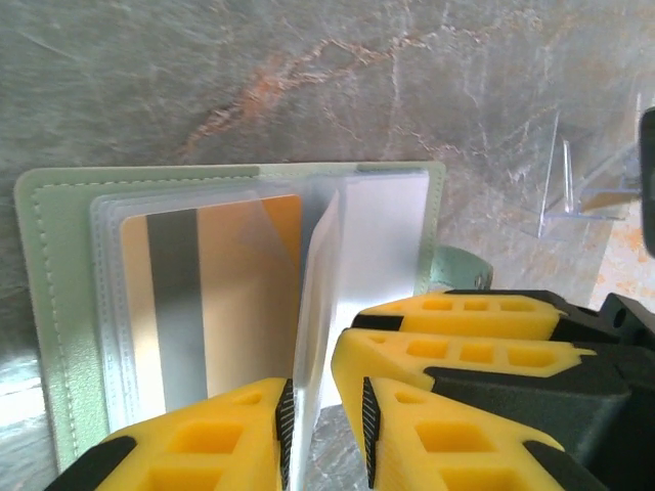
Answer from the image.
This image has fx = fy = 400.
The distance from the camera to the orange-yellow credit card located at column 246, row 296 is 13 cm.
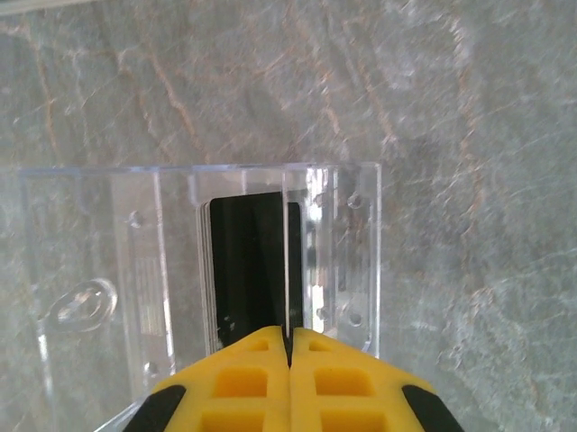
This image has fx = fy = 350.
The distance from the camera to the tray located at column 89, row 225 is 23 cm.
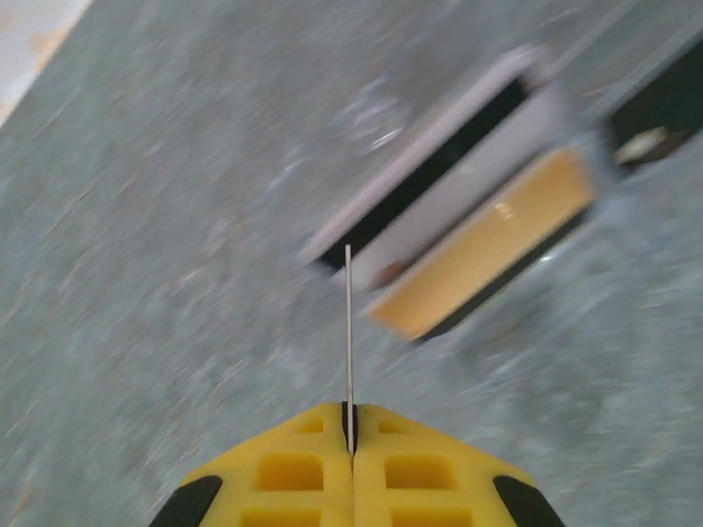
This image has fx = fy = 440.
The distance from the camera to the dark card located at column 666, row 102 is 19 cm.
